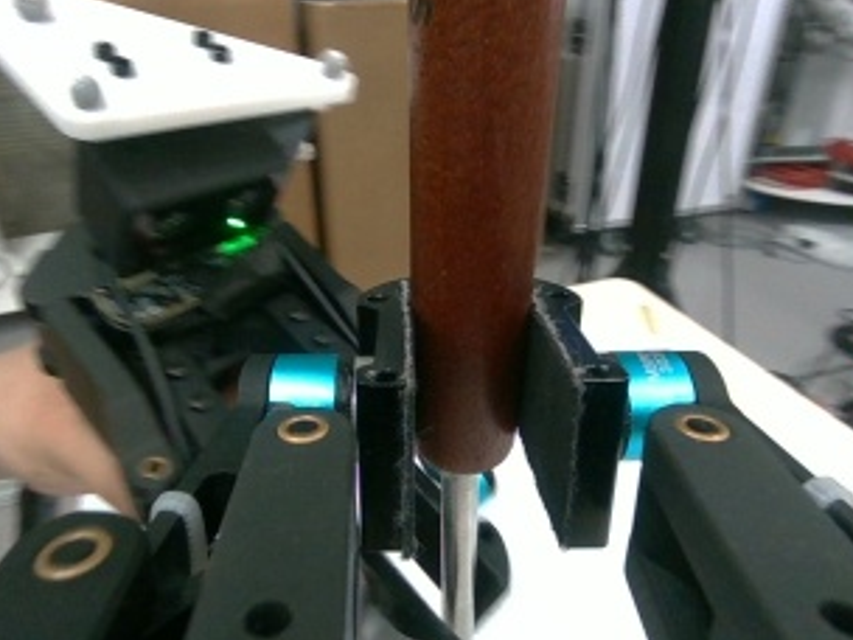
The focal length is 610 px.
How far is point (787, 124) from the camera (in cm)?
272.0
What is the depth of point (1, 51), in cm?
10.9
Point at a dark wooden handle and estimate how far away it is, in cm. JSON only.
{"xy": [486, 15], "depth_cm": 7.0}
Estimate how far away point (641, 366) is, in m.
0.08
